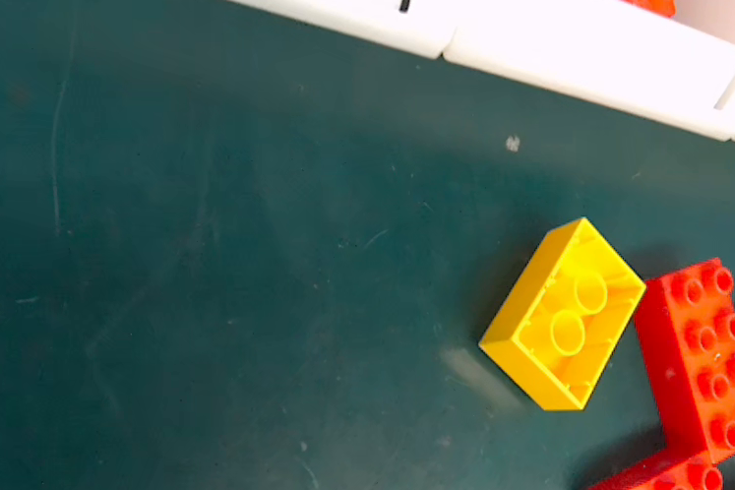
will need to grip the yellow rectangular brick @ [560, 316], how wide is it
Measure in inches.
It measures about 1.4in.
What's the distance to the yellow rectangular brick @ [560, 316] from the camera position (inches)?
Close to 7.9in.
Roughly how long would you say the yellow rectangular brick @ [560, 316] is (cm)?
It's about 5.2cm long.
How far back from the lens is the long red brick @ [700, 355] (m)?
About 0.231m from the camera.
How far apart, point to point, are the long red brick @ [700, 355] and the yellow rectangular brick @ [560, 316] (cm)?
About 6.4cm, straight-line.
